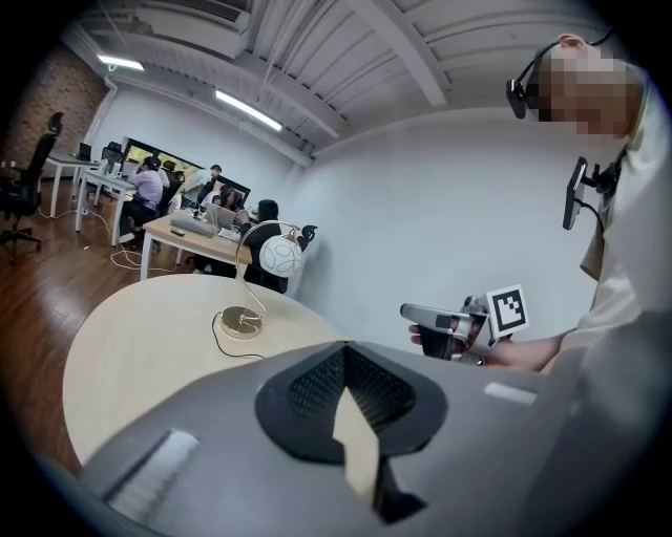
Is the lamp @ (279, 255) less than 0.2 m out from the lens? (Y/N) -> N
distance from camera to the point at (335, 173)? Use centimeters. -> 210.9 cm
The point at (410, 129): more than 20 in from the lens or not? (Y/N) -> Y
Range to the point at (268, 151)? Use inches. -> 118.7 in
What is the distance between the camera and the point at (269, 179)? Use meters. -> 3.310 m
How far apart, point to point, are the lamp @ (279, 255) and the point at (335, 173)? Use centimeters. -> 214.7 cm
